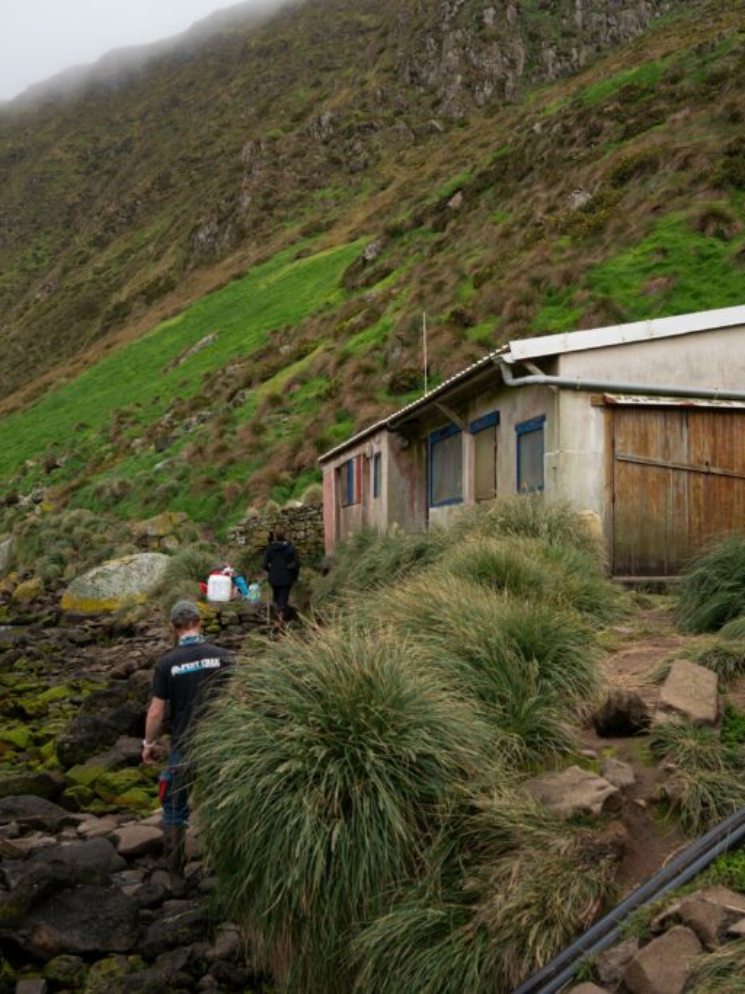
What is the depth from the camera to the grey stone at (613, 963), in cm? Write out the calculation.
Edge pixels: (631, 938), (606, 985)
True span parallel to the image plane ≈ 22.8 cm
Span in pixels = √((631 - 606)² + (985 - 938)²) = 53 px
Focal length ≈ 960 px
Depth = focal length × true span / span in pixels = 960 × 22.8 / 53 = 413.0 cm
